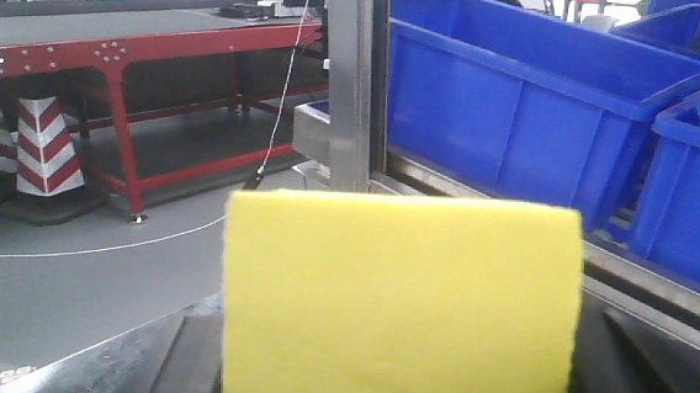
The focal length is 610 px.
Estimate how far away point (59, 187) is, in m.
2.557
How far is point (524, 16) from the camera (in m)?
0.940
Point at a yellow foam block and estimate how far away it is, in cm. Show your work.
Location: (401, 328)
Opposite edges: (225, 346), (569, 352)
Span in pixels = sqrt((569 - 225)^2 + (352 - 346)^2) = 344 px
Physical span ≈ 5.1 cm
Distance = focal length * physical span / span in pixels = 610 * 5.1 / 344 = 9.0 cm
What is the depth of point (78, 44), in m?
2.137
